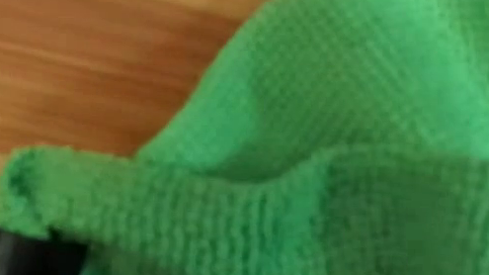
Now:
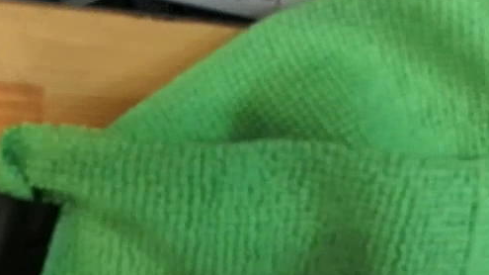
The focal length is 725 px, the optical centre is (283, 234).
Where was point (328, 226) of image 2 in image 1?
moved
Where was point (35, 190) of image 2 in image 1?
moved
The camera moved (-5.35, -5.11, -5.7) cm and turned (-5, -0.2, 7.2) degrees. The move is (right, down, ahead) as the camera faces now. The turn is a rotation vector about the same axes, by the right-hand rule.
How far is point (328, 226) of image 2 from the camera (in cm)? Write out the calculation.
Match in image 1: it moved, so can't triangulate
Depth ≈ 15.3 cm
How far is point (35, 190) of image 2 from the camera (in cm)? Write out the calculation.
Match in image 1: it moved, so can't triangulate
Depth ≈ 14.6 cm
